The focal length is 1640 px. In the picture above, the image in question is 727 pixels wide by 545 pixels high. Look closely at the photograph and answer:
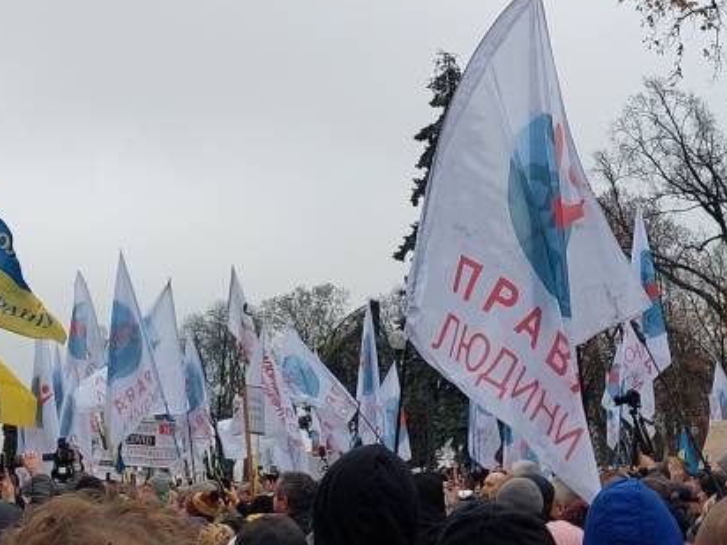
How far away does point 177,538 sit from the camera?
2.82m

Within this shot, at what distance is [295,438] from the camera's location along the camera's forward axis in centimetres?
2340

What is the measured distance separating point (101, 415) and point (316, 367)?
5249 mm

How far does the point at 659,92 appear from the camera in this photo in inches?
2330

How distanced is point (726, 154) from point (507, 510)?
56739 millimetres

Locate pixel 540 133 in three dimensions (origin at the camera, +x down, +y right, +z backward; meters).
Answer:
(-0.62, 0.79, -7.27)

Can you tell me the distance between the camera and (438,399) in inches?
2206

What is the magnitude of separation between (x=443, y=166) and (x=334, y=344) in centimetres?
5732

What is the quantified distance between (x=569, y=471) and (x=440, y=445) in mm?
55686

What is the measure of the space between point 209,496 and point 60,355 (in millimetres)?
16089

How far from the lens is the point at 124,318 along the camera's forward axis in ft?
62.1

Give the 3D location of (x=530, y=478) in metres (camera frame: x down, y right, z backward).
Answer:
(1.00, 0.81, -8.07)

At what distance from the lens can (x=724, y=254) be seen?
72.1 metres

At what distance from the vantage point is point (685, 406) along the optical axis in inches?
2538

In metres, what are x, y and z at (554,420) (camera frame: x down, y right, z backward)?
(0.58, 0.76, -6.54)

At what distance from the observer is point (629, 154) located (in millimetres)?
59495

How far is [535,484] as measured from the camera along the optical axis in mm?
7846

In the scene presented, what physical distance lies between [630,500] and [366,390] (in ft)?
80.4
